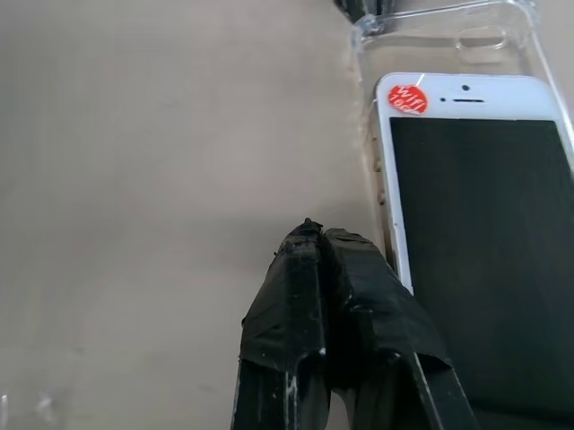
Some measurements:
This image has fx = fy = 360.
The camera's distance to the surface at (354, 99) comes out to 11.3 centimeters.
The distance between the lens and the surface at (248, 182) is 10.6 centimeters.
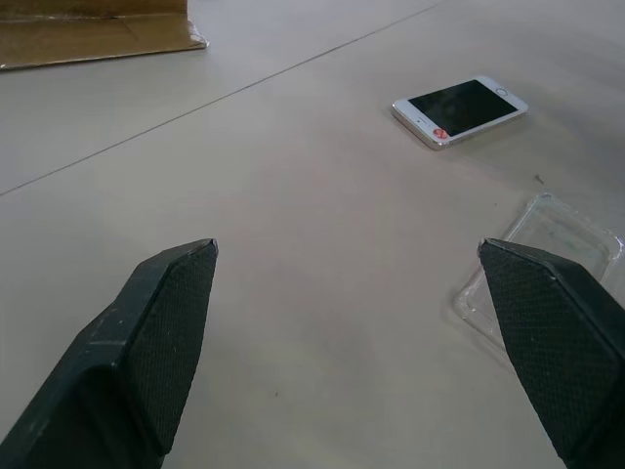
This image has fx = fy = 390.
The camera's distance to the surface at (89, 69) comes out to 26.6 centimeters.
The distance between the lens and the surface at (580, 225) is 24.3 centimeters.
